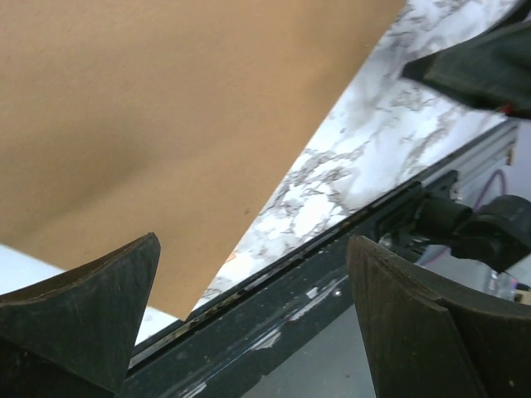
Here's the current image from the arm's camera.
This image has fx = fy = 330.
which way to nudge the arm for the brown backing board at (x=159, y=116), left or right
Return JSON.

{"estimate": "left"}

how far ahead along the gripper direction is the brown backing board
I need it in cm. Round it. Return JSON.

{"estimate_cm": 11}

